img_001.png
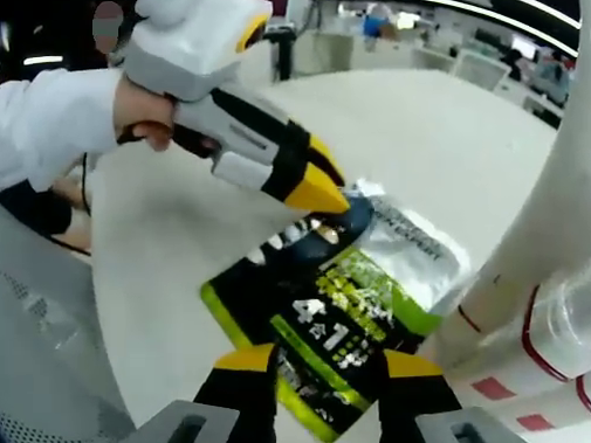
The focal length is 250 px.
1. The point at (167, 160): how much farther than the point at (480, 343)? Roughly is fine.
approximately 8 in
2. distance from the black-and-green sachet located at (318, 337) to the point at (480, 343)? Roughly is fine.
approximately 3 in
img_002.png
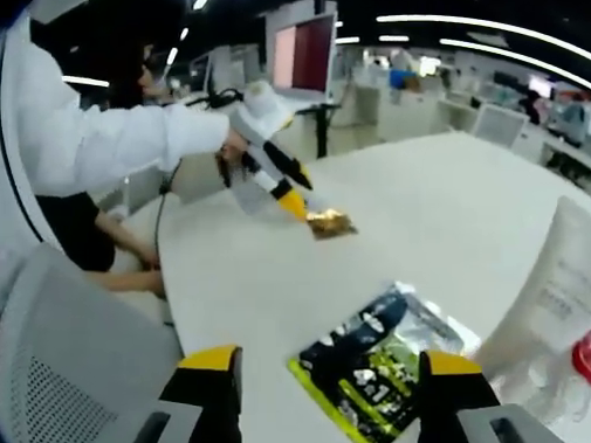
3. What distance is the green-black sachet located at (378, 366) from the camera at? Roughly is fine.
approximately 7 in
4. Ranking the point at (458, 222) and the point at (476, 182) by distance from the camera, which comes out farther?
the point at (476, 182)
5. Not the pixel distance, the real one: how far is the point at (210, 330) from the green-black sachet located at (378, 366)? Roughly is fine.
approximately 7 in
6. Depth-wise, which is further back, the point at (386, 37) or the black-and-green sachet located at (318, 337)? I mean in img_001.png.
the point at (386, 37)
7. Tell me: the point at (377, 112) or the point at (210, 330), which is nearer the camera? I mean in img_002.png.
the point at (210, 330)
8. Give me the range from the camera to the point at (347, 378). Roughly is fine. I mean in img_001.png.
approximately 4 in
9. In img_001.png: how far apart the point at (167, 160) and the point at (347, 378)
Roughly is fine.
approximately 12 in
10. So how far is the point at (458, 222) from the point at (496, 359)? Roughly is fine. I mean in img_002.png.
approximately 12 in
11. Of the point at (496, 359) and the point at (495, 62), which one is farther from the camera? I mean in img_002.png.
the point at (495, 62)
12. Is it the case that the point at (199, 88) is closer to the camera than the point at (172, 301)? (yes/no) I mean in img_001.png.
yes
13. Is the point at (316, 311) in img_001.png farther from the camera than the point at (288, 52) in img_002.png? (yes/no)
no
